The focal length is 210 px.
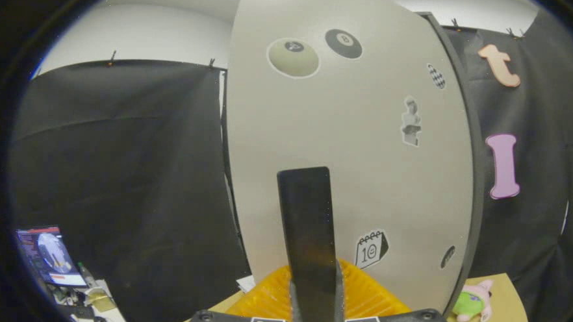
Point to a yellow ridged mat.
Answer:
[272, 297]

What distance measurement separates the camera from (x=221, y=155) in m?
0.64

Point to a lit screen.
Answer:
[48,257]

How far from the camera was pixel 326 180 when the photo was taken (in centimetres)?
10.8

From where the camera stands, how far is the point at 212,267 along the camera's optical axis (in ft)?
1.85

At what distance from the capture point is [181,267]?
0.51 m

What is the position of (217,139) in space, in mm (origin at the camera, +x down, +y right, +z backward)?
(-79, -217, -642)

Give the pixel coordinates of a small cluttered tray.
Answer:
(94, 309)

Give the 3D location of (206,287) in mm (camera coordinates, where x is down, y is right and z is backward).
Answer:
(452, -278, -539)

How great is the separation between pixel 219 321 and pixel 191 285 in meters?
0.65

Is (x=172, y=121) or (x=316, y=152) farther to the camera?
(x=172, y=121)

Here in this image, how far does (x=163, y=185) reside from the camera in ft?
1.74

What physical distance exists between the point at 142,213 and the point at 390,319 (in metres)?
0.63

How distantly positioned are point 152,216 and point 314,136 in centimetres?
57.6

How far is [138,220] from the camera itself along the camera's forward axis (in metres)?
0.47

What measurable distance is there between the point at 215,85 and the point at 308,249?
69.9 cm

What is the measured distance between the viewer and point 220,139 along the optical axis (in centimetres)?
64.7

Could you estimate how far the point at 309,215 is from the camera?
0.10m

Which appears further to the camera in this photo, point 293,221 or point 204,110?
point 204,110

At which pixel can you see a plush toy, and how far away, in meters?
[472,303], 0.156 meters
